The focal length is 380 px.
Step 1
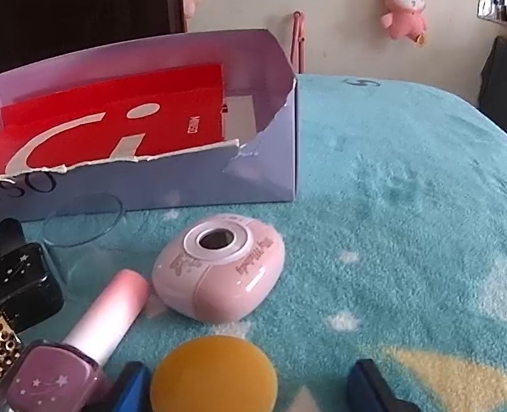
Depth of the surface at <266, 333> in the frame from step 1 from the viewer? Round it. Roughly 13 cm
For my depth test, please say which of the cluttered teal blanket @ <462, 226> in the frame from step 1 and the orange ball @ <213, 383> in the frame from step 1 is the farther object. The cluttered teal blanket
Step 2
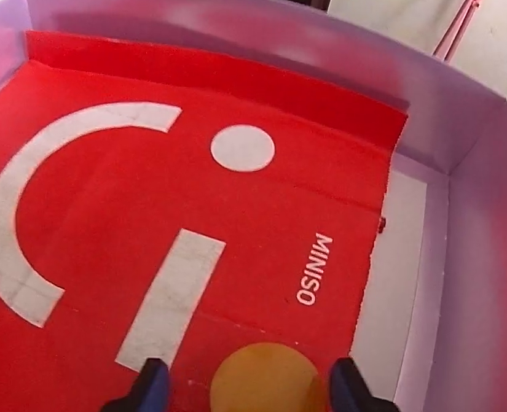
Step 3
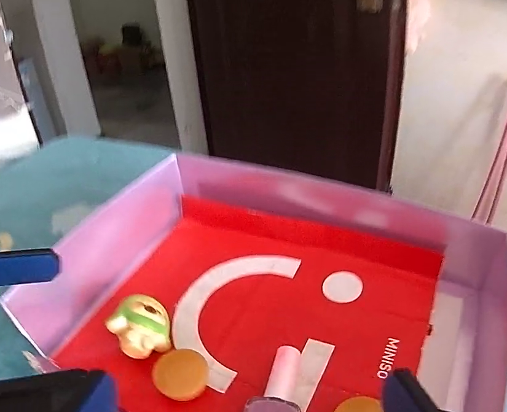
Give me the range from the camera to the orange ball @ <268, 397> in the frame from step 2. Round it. Roughly 11 cm
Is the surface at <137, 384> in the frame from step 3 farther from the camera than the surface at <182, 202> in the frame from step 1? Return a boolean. True
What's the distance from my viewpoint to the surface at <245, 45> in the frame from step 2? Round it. Roughly 19 cm
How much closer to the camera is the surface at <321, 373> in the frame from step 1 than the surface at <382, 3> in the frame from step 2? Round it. 84 cm
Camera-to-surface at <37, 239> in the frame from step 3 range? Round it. Roughly 39 cm
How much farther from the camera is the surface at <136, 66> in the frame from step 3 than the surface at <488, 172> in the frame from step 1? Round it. 370 cm
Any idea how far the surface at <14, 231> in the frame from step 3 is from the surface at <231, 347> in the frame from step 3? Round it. Roughly 34 cm
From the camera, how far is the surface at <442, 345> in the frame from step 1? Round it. Roughly 12 cm
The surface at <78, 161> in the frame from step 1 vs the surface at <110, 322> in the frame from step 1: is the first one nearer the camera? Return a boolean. False
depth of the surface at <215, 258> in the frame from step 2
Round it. Roughly 16 cm
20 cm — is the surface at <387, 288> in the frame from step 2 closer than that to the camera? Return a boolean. True
